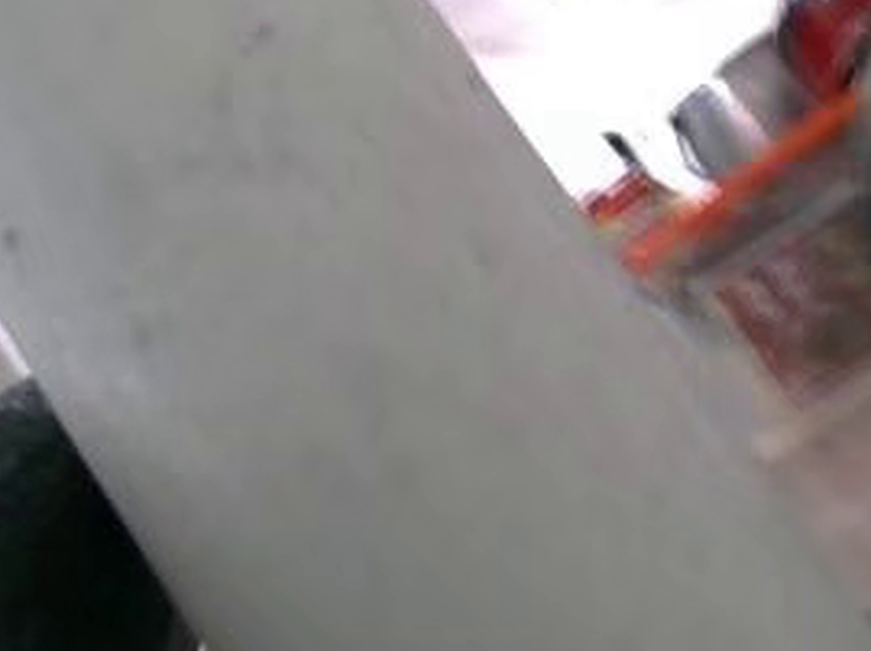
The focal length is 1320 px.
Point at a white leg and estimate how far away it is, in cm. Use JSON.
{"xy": [286, 276], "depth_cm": 6.5}
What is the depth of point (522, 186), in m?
0.071
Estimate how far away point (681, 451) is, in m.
0.068
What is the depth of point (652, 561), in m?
0.064
